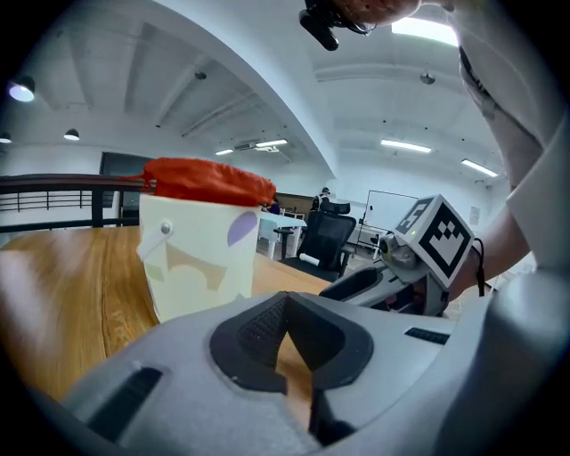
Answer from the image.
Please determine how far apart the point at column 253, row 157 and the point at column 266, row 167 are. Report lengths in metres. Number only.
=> 0.99
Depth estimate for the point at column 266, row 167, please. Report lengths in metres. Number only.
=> 5.68
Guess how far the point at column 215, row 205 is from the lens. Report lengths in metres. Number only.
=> 0.13
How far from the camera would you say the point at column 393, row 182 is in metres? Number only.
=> 3.59
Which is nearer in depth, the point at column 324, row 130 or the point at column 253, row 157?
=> point at column 324, row 130
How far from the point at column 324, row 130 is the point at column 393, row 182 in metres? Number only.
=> 2.93
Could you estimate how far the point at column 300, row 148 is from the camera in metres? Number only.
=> 4.87
